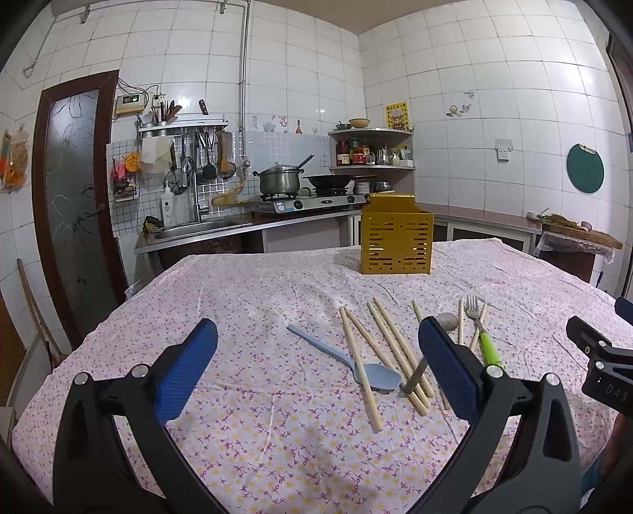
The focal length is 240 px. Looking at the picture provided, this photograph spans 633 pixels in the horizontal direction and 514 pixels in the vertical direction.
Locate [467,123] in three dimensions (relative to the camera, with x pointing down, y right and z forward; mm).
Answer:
(-1009, 1189, 1456)

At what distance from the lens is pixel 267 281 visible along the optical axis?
1.557ft

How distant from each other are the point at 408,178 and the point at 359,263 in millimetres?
1786

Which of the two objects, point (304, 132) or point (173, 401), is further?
point (304, 132)

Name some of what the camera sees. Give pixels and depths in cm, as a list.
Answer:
- chopsticks (395, 348): 26.2 cm
- blue spoon (348, 360): 24.7 cm

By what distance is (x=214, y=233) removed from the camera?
3.305 feet

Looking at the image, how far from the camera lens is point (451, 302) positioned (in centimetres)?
35.7

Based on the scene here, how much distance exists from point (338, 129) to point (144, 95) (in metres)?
1.581

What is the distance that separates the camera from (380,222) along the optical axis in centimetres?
47.5

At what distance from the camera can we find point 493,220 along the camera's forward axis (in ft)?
3.573

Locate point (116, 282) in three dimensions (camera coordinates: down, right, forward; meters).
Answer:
(0.195, -1.287, 1.175)

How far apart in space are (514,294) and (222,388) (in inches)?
19.45

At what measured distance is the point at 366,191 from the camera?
84.06 inches

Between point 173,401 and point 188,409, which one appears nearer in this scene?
point 173,401

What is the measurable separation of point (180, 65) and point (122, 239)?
4.032 ft

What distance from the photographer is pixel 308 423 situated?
6.72 inches

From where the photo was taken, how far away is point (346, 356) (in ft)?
0.835

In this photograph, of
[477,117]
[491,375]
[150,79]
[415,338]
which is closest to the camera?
[491,375]
